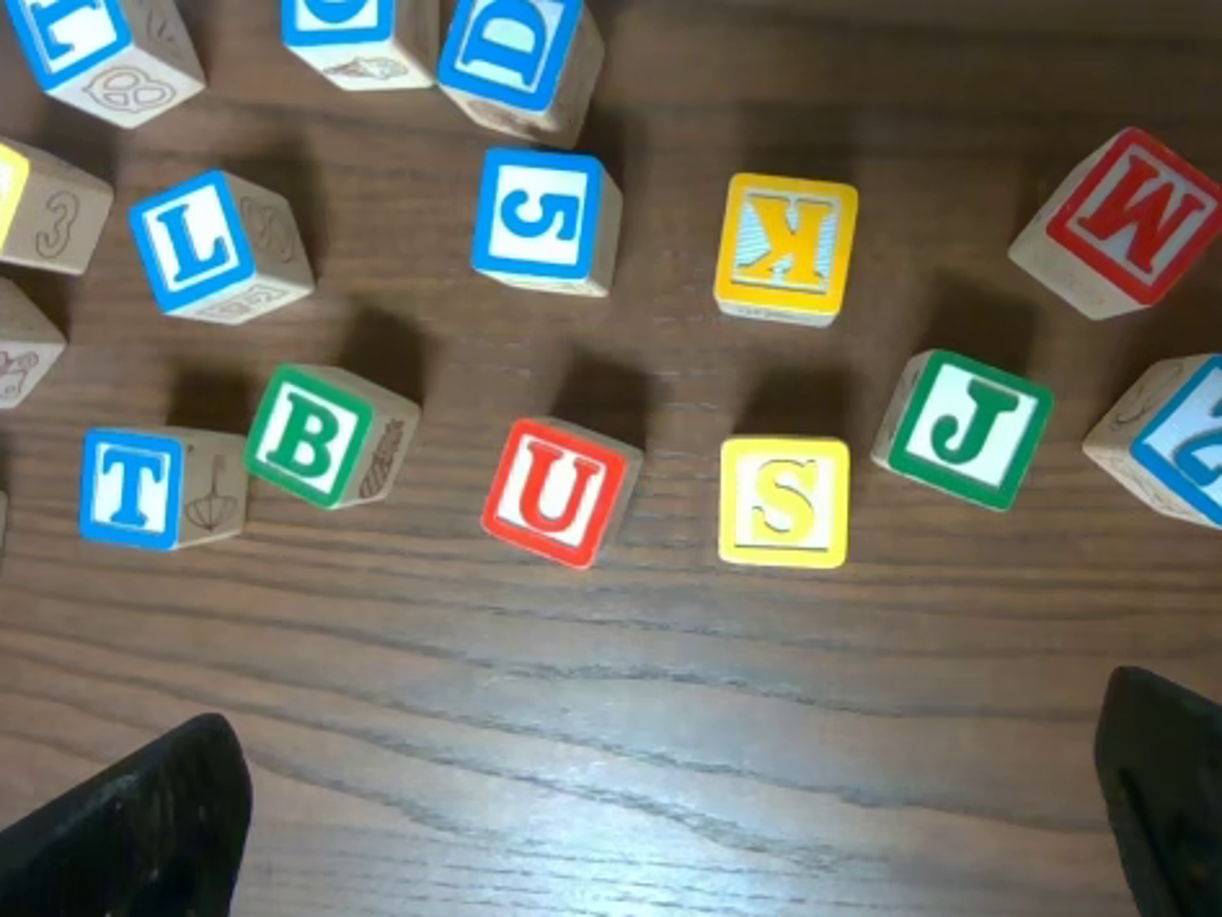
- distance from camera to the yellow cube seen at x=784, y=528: 20 cm
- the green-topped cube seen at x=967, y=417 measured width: 3 cm
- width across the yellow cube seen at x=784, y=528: 3 cm
